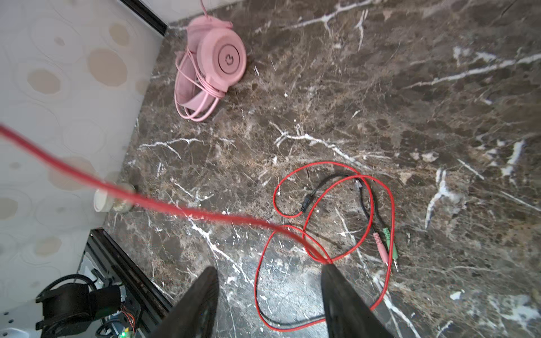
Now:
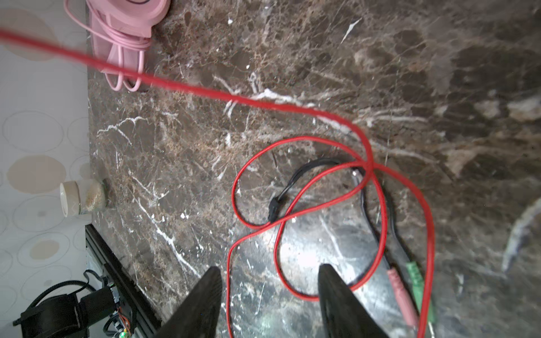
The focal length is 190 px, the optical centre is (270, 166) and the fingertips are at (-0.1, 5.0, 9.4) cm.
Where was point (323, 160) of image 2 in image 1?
[339, 174]
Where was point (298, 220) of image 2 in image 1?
[320, 211]
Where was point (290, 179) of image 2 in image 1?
[317, 185]
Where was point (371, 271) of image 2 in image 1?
[363, 238]
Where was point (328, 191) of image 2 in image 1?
[340, 192]
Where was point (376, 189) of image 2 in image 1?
[368, 190]
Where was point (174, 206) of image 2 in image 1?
[216, 205]
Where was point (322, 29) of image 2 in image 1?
[341, 110]
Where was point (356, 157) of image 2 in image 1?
[358, 174]
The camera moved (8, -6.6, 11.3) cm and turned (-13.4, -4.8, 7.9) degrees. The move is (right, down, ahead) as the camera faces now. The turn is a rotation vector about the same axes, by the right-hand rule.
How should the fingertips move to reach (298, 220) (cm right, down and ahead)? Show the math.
Same point in image 1: (320, 211)
Lens distortion: small
With the camera's turn undone = (320, 211) rotated by (13.4, 4.8, -7.9) degrees = (339, 158)
Shift in y = 158 - 220 = -62 px
Pixels from centre = 158 - 166 = -8 px
Depth = (focal length * move down - pixels from centre * move ahead) / shift = (190 * (-6.6) - (-8) * 11.3) / (-62) = (-1254 - (-90.4)) / (-62) = -1163.6 / (-62) = 18.8 cm
Right of the camera ≈ 2.8 cm
Down from the camera ≈ 5.0 cm
Offset = (right, down, depth) - fingertips = (2.8, 5.0, 18.8) - (-0.1, 5.0, 9.4) = (2.9, 0.0, 9.4) cm
If I closed now, would that point be between the fingertips? no
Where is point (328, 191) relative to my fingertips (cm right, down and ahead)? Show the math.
Same point in image 1: (340, 192)
Lens distortion: small
With the camera's turn undone = (340, 192) rotated by (13.4, 4.8, -7.9) degrees = (359, 136)
Shift in y = 136 - 191 = -55 px
Pixels from centre = 136 - 166 = -30 px
Depth = (focal length * move down - pixels from centre * move ahead) / shift = (190 * (-6.6) - (-30) * 11.3) / (-55) = (-1254 - (-339)) / (-55) = -915 / (-55) = 16.6 cm
Right of the camera ≈ 5.1 cm
Down from the camera ≈ 2.0 cm
Offset = (right, down, depth) - fingertips = (5.1, 2.0, 16.6) - (-0.1, 5.0, 9.4) = (5.2, -3.0, 7.2) cm
If I closed now, would that point be between the fingertips? no
